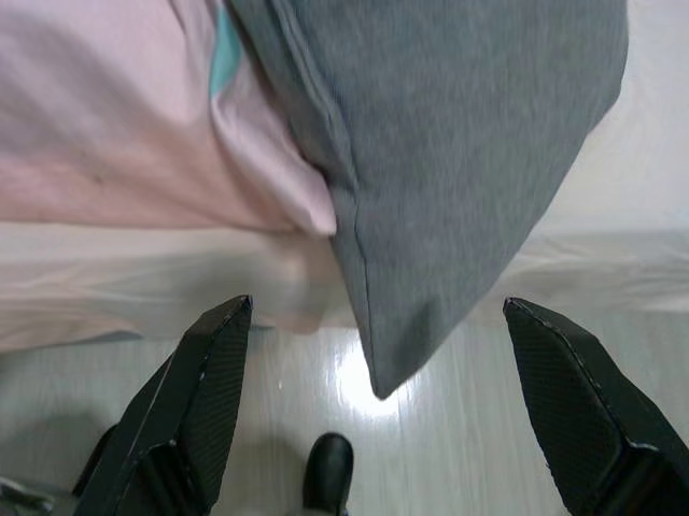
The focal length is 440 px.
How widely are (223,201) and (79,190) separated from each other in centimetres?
8.2

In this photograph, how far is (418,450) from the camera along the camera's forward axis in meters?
0.69

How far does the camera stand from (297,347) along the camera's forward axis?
2.327ft

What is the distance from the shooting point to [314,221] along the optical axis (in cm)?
17.1

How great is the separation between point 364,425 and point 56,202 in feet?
1.90

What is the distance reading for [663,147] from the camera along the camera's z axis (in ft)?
1.09

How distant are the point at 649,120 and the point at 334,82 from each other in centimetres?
31.8

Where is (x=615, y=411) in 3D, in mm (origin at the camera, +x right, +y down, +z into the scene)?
(45, 26, 69)

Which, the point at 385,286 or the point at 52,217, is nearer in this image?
the point at 385,286

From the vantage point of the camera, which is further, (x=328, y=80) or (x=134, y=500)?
(x=328, y=80)

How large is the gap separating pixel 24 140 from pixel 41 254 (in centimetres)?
8.8

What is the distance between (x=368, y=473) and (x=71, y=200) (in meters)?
0.61

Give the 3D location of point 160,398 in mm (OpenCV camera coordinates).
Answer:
(-30, 25, 72)

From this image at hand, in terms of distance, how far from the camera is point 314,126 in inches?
6.33

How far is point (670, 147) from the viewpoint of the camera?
334 mm

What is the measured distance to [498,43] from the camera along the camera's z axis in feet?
0.46

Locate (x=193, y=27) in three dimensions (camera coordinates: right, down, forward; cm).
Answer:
(-5.9, -9.1, 17.5)

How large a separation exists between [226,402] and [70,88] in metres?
0.17

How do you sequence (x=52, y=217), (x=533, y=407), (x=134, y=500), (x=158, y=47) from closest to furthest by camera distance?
(x=134, y=500)
(x=533, y=407)
(x=158, y=47)
(x=52, y=217)

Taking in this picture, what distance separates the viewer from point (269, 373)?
0.70 m

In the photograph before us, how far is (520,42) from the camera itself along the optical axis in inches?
5.70

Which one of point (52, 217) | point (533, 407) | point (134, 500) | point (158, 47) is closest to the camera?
point (134, 500)

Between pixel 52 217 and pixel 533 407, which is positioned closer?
pixel 533 407
